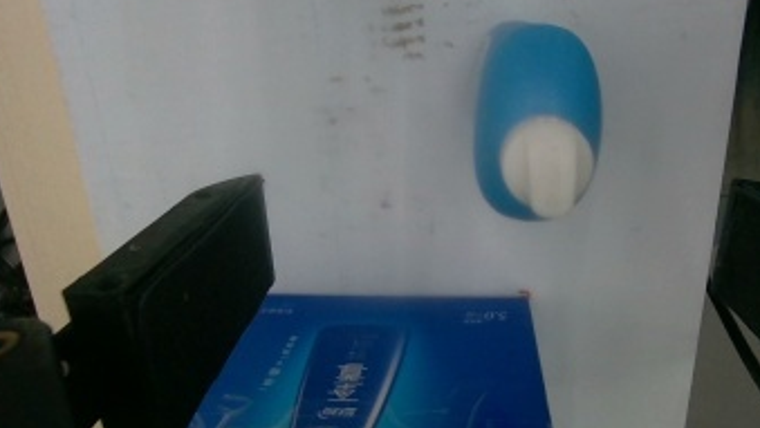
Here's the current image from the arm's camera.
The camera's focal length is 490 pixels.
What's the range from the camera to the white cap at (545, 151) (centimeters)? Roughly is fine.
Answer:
17 cm
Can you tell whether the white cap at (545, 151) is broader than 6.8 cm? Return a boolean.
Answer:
False
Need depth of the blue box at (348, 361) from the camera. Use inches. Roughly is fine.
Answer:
13 in
